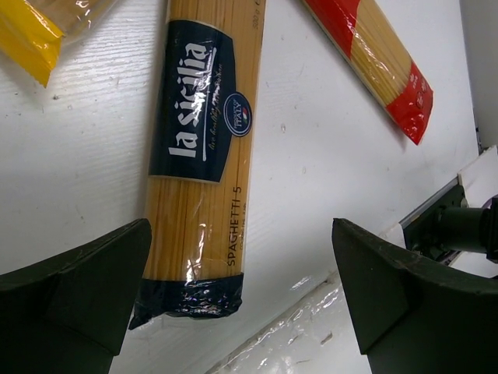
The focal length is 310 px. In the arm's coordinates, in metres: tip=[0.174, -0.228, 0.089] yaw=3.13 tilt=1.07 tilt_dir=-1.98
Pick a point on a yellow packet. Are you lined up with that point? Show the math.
Yellow packet: pixel (29, 37)
Going straight down, the gripper lands at: (193, 220)
Offset right in the picture: about -0.087 m
Offset up in the picture: about 0.089 m
Picture right, in the arm's axes = (cos(yaw), sin(yaw)) = (cos(3.13), sin(3.13)) = (-1.000, 0.012)
Picture up, in the arm's axes = (-sin(yaw), cos(yaw)) = (-0.012, -1.000)
Move = offset right * picture right + offset up * picture up = -0.087 * (-1.000, 0.012) + 0.089 * (-0.012, -1.000) = (0.086, -0.090) m
New position = tip + move = (0.174, -0.228) + (0.086, -0.090) = (0.260, -0.318) m
Length of the move = sqrt(0.086^2 + (-0.090)^2) = 0.124 m
Lined up (within 0.02 m)? 0.124 >= 0.02, so no
